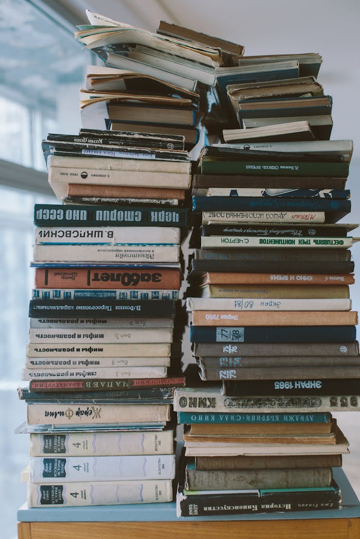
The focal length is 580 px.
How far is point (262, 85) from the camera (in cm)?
83.0
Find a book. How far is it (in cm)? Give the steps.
Position in the image: (272, 333)
Opposite edges: (190, 333), (355, 333)
Size in pixels = 355 - 190 = 165 px
Real size ≈ 21.6 cm
Depth = focal length · real size / size in pixels = 580 · 21.6 / 165 = 75.9 cm
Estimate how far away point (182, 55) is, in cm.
85.6
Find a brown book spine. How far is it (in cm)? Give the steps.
Position in the image: (279, 278)
Opposite edges: (204, 278), (354, 280)
Size in pixels = √((354 - 204)² + (280 - 278)²) = 150 px
Real size ≈ 20.0 cm
Depth = focal length · real size / size in pixels = 580 · 20.0 / 150 = 77.3 cm
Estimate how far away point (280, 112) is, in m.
0.82
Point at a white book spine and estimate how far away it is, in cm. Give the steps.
Position in the image: (265, 304)
Opposite edges: (186, 304), (349, 304)
Size in pixels = 349 - 186 = 163 px
Real size ≈ 21.6 cm
Depth = focal length · real size / size in pixels = 580 · 21.6 / 163 = 76.9 cm
